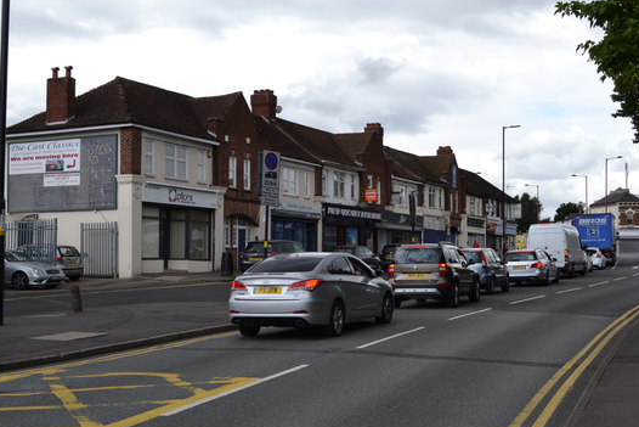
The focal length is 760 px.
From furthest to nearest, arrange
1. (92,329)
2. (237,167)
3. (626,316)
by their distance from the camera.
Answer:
(237,167)
(626,316)
(92,329)

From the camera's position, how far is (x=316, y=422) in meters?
7.21

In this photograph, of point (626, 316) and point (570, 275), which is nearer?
point (626, 316)

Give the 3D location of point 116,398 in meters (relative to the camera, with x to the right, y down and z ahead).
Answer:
(-2.25, 2.04, 8.42)

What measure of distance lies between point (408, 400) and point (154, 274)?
28.6m

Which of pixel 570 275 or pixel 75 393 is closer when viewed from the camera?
pixel 75 393

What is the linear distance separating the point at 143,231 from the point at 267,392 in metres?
28.0

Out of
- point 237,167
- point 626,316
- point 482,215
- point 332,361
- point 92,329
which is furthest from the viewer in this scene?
point 482,215

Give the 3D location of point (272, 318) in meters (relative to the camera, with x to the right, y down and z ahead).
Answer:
(-0.83, 1.86, 13.54)

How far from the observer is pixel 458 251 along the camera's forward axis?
73.7 ft

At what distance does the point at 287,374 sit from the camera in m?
9.99

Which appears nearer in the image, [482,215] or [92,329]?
[92,329]

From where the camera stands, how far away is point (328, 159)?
50.4 metres

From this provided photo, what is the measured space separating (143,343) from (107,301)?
9.53 meters

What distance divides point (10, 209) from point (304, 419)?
34300 mm

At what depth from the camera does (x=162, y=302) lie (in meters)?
21.8

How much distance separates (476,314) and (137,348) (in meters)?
8.96

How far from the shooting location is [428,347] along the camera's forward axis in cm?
1260

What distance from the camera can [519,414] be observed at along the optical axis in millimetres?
7606

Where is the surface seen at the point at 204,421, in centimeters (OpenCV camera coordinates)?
(-110, 199, 728)

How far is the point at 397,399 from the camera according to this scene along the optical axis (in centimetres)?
830

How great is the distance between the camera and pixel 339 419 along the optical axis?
7.37 meters

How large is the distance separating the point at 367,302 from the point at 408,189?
152 feet
